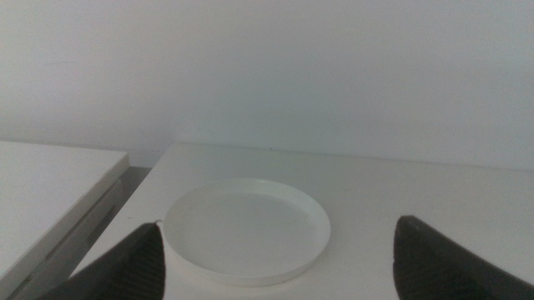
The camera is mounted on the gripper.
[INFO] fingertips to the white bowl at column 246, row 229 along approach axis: 0.27 metres.
